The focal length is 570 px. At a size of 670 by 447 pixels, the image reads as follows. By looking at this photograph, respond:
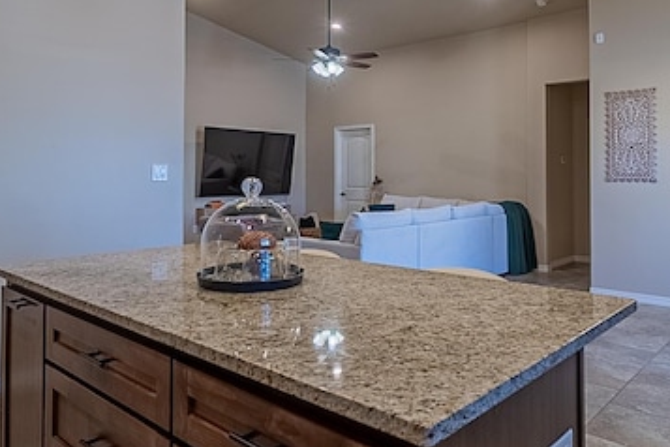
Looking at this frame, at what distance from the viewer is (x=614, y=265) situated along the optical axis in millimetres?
5608

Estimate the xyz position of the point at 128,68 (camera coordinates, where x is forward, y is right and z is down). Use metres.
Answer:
(3.85, -1.43, -1.08)

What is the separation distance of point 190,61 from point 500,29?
4348 mm

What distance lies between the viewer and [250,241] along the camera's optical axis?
1.77m

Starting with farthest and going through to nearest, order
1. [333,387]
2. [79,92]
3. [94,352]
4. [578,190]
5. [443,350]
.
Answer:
[578,190]
[79,92]
[94,352]
[443,350]
[333,387]

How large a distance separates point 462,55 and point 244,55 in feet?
11.0

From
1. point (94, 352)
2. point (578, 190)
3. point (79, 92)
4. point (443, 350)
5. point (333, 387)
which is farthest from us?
point (578, 190)

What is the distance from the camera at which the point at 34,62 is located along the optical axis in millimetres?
3442

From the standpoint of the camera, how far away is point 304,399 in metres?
0.97

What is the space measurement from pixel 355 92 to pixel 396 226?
4393mm

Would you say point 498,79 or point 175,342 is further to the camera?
point 498,79

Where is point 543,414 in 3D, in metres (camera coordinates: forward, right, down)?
(1.23, 0.43, 0.39)

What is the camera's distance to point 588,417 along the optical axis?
3.04m

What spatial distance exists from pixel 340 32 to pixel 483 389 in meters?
7.70

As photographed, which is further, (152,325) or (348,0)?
(348,0)

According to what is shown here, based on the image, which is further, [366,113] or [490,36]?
[366,113]

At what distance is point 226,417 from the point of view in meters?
1.17

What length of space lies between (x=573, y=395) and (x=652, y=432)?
191 centimetres

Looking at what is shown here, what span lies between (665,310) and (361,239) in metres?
2.79

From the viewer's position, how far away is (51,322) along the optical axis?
5.87ft

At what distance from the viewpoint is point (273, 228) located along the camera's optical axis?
2.02m

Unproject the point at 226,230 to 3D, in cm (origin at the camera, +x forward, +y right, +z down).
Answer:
(201, -38, 2)

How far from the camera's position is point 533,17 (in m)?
6.92
